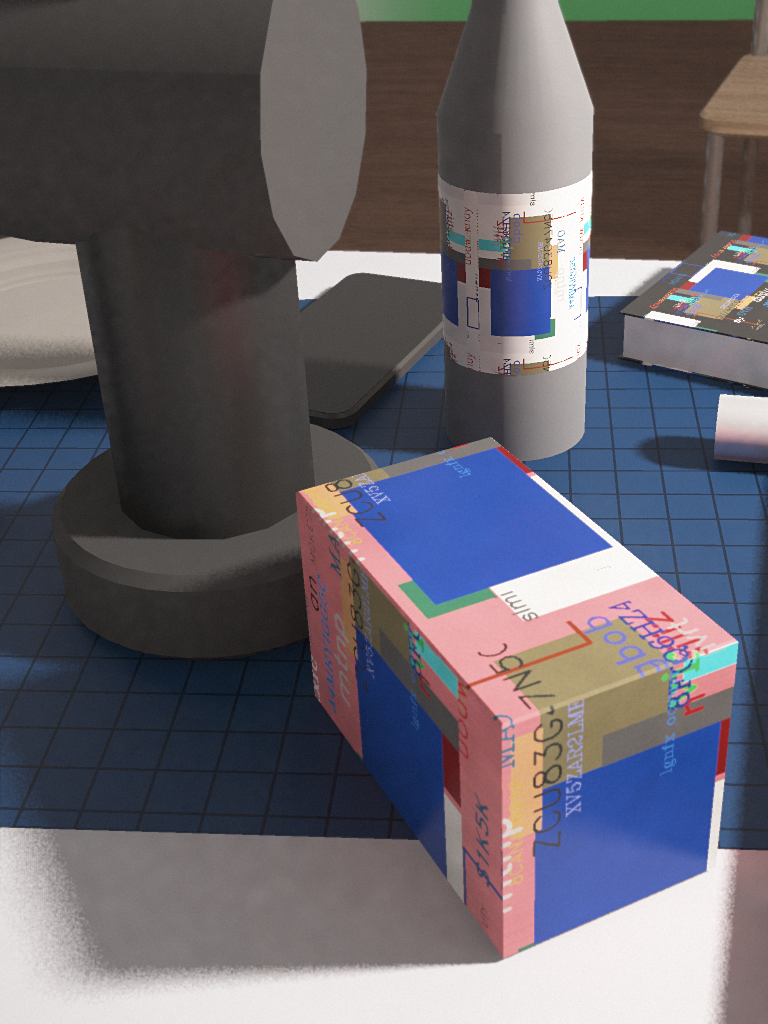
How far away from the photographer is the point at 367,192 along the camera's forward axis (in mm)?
3374

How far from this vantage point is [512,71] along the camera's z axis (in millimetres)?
510

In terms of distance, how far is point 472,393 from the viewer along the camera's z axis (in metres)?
0.577

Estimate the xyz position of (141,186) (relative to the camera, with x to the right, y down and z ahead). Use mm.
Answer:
(-70, -94, 405)

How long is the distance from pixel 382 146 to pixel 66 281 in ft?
9.944

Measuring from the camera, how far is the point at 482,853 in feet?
1.171

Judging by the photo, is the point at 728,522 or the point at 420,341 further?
the point at 420,341

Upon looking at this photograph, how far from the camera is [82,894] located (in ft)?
1.286

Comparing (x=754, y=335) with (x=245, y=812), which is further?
(x=754, y=335)

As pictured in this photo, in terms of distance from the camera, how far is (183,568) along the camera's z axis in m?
0.465

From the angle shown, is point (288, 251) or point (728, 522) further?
point (728, 522)

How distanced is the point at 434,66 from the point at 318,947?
4267 mm

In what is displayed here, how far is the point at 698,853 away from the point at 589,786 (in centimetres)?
5.4

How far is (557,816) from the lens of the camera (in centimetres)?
34.7

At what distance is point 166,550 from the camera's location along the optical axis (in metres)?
0.475

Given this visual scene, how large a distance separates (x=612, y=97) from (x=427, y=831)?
384.5cm

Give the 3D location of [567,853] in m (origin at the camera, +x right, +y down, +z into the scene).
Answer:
(0.046, 0.086, 0.355)
